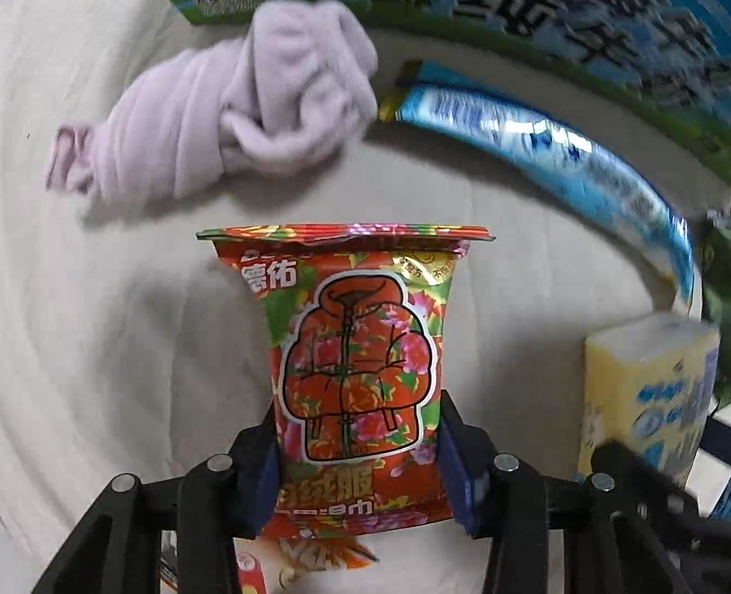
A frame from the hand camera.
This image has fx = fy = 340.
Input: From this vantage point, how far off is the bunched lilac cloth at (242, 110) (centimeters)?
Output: About 9.8 cm.
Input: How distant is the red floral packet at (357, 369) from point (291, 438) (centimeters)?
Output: About 2.6 cm.
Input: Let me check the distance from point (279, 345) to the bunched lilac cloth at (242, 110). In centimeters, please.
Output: About 8.0 cm.
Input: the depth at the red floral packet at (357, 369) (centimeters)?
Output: About 8.6 cm.
